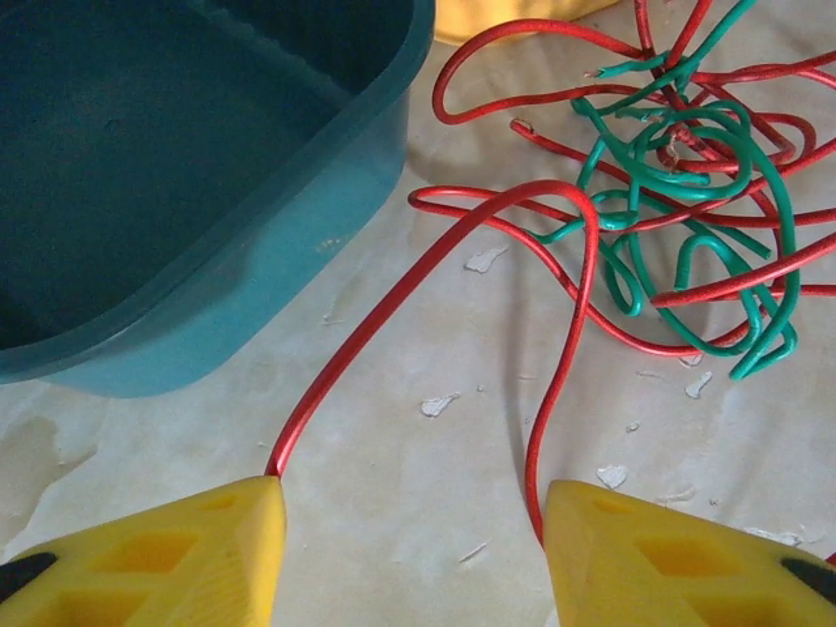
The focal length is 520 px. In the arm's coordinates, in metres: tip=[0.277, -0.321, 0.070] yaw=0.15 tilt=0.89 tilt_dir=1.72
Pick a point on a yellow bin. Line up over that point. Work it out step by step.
Yellow bin: at (451, 29)
Going straight down, the gripper lands at: (414, 523)
Error right in the image: about 0.014 m
Error up in the image: about 0.176 m
Image right, in the arm's axes = (cos(yaw), sin(yaw)) = (cos(0.15), sin(0.15)) = (0.989, 0.149)
Image up, in the arm's axes = (-sin(yaw), cos(yaw)) = (-0.149, 0.989)
Move = error right * image right + error up * image up = 0.014 * (0.989, 0.149) + 0.176 * (-0.149, 0.989) = (-0.012, 0.176) m
New position = tip + move = (0.277, -0.321) + (-0.012, 0.176) = (0.265, -0.145) m
Length of the move = sqrt((-0.012)^2 + 0.176^2) = 0.176 m
Lined up to begin with (within 0.02 m)? 0.176 >= 0.02, so no
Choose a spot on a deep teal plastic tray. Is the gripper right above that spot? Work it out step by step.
Deep teal plastic tray: at (199, 149)
Going straight down, the gripper lands at: (414, 523)
Error right in the image: about -0.082 m
Error up in the image: about 0.131 m
Image right, in the arm's axes = (cos(yaw), sin(yaw)) = (cos(0.15), sin(0.15)) = (0.989, 0.149)
Image up, in the arm's axes = (-sin(yaw), cos(yaw)) = (-0.149, 0.989)
Move = error right * image right + error up * image up = -0.082 * (0.989, 0.149) + 0.131 * (-0.149, 0.989) = (-0.101, 0.117) m
New position = tip + move = (0.277, -0.321) + (-0.101, 0.117) = (0.176, -0.204) m
Length of the move = sqrt((-0.101)^2 + 0.117^2) = 0.155 m
Lined up (within 0.02 m)? 0.155 >= 0.02, so no
